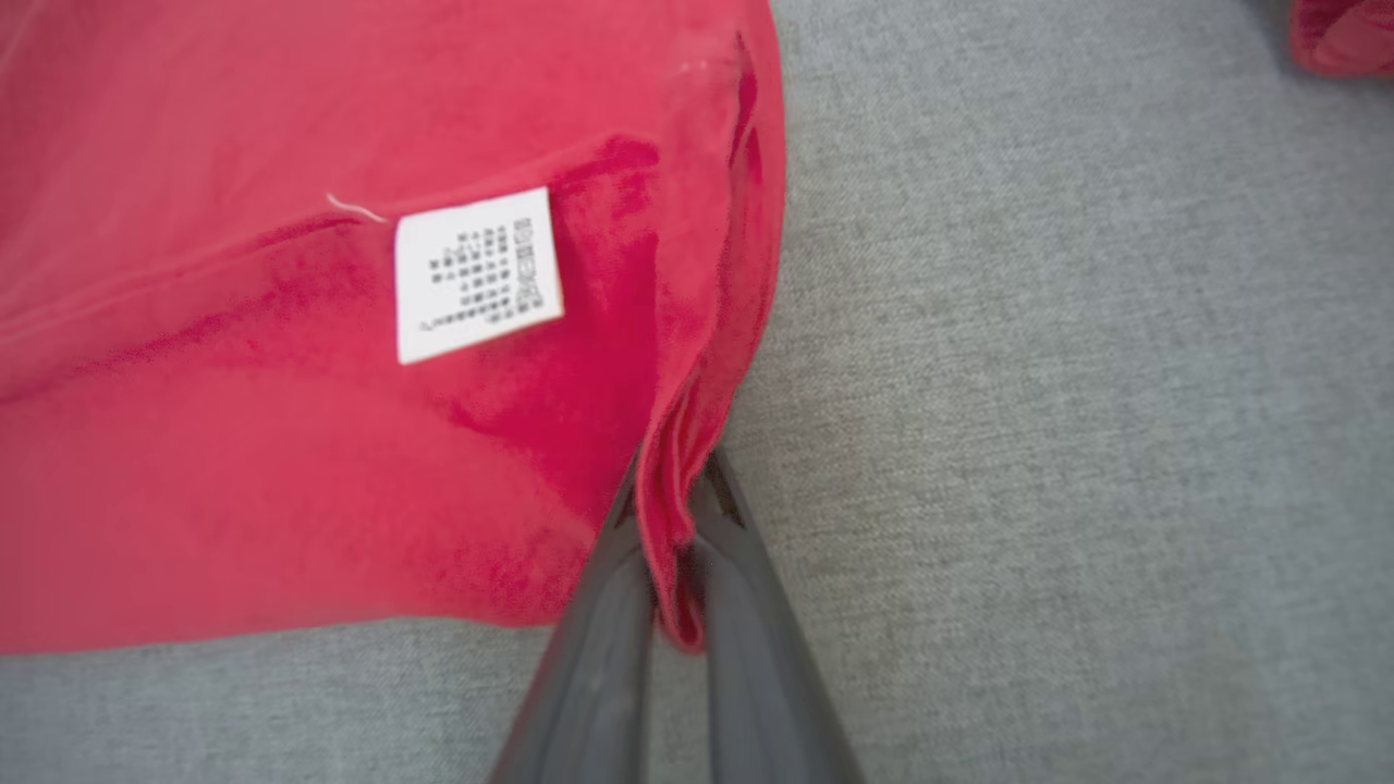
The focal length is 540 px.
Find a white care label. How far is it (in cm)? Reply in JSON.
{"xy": [476, 252], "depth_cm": 9.3}
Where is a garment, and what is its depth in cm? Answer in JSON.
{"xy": [264, 480], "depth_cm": 11.2}
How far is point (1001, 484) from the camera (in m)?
0.093
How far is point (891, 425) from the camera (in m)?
0.098
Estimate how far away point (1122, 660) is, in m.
0.086
